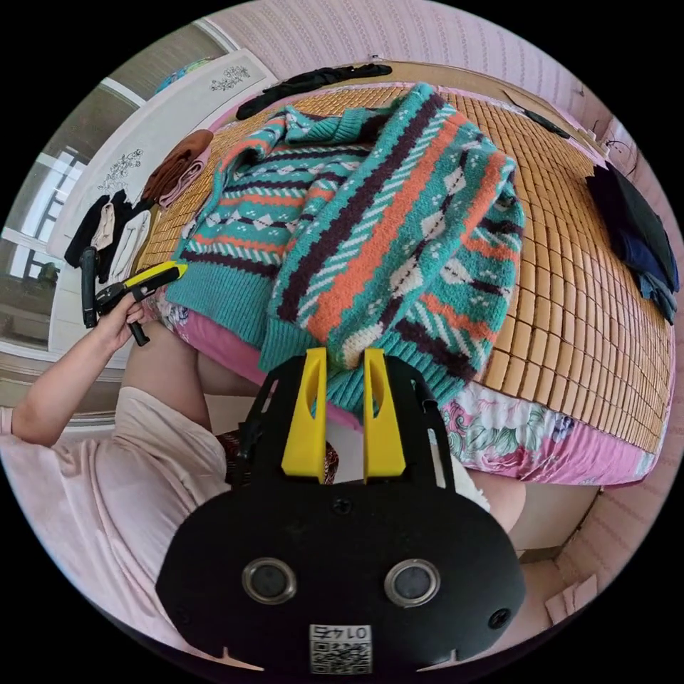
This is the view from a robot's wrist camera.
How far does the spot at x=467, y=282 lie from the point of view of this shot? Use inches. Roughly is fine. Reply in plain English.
From where the picture was taken, the spot at x=467, y=282 is about 7 in away.
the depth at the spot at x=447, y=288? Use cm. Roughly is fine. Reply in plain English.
The estimated depth of the spot at x=447, y=288 from the camera is 17 cm.
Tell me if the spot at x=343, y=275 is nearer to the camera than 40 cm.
yes
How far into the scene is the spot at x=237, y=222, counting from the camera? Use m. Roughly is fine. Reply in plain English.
The z-distance from the camera to the spot at x=237, y=222 is 0.26 m.
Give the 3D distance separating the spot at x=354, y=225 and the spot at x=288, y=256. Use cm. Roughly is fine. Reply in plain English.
The segment joining the spot at x=354, y=225 and the spot at x=288, y=256 has a length of 8 cm.
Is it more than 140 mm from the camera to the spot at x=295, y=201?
yes
